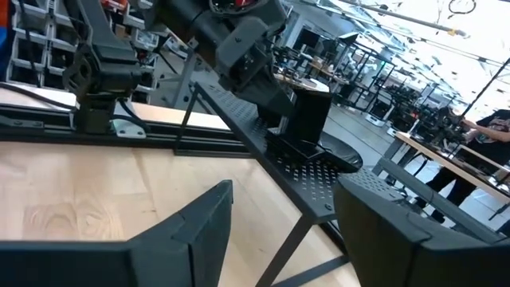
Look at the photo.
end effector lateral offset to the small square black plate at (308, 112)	Right 5 centimetres
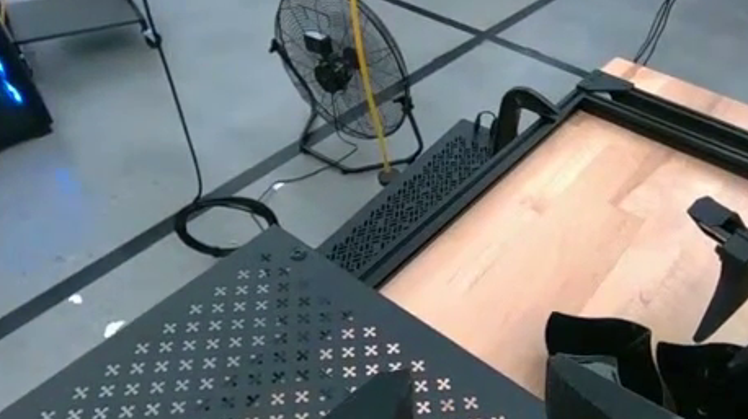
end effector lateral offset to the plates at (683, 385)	Right 20 centimetres
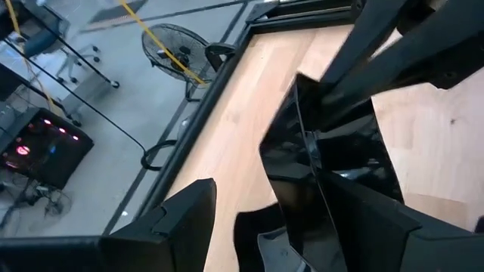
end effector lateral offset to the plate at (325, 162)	Right 3 centimetres
